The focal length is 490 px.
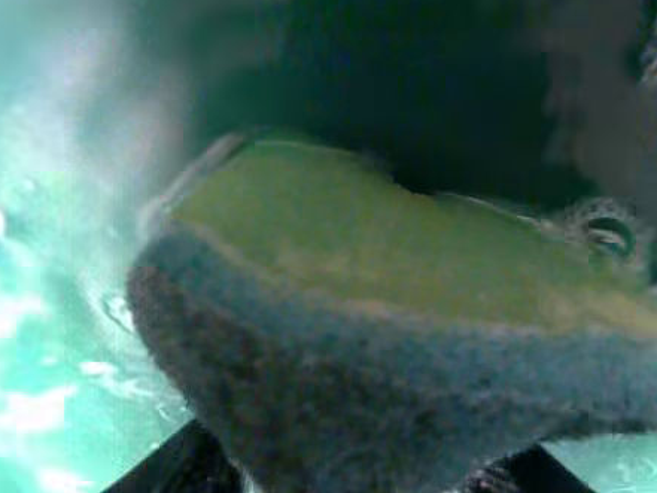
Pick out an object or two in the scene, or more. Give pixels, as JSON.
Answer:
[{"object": "yellow-and-blue sponge", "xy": [380, 323]}]

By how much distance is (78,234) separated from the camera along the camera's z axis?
0.08 metres

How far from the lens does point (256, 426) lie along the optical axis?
2.39 inches

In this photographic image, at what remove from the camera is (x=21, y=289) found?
89 mm

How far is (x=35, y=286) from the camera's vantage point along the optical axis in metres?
0.09

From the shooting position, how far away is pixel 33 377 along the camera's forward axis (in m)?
0.10

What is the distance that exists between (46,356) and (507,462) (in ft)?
0.29

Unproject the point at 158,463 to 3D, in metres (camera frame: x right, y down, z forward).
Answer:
(-0.023, 0.030, 0.066)

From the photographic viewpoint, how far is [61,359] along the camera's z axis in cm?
9.9

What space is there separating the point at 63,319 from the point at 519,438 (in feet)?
0.27

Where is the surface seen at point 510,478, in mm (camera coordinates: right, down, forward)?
(25, 32, 66)

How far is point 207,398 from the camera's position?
0.205ft

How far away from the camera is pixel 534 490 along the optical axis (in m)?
0.06
